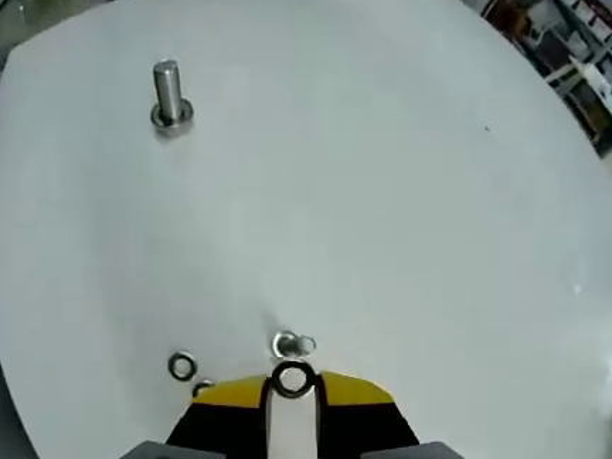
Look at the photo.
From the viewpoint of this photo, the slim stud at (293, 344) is 0.187 m away.
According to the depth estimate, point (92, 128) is 0.216 m from the camera.
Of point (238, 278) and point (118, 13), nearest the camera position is point (238, 278).
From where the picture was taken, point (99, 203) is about 0.193 m away.
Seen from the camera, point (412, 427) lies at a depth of 0.181 m.
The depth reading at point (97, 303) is 0.166 m.
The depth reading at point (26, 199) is 0.176 m.
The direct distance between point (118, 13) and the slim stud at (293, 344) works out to 0.508 m.
